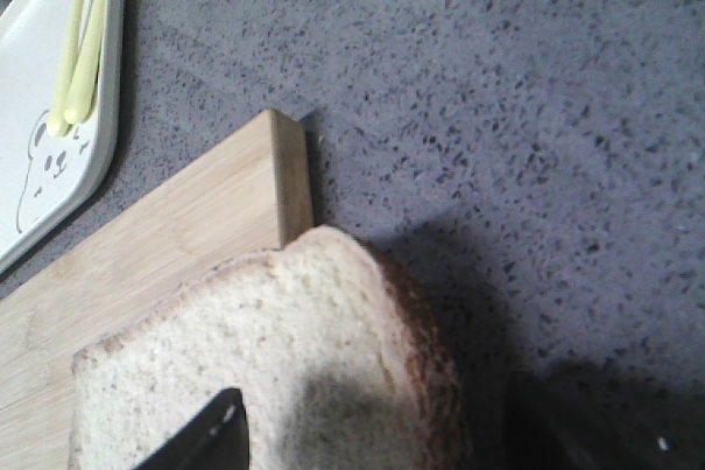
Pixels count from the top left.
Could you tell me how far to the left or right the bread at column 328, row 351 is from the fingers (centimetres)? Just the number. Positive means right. -1.3
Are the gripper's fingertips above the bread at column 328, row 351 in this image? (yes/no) No.
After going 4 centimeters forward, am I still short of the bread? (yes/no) No.
